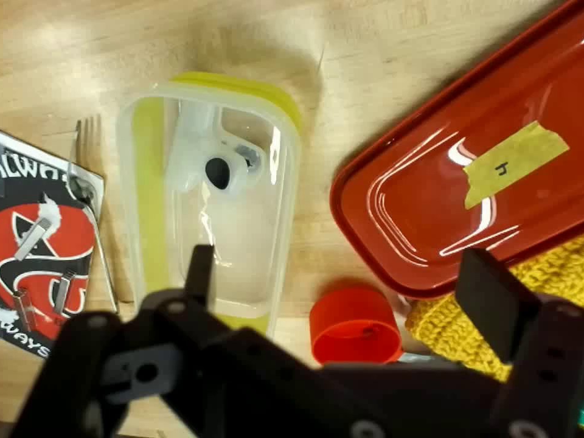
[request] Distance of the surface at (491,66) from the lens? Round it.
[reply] 27 cm or so.
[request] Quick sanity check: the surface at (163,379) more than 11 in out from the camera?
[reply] no
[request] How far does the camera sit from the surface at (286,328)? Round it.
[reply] Roughly 44 cm from the viewpoint.
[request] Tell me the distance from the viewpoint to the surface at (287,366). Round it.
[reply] Around 9 cm.
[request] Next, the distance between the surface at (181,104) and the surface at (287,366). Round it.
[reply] I get 26 cm.
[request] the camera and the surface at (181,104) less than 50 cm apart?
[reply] yes
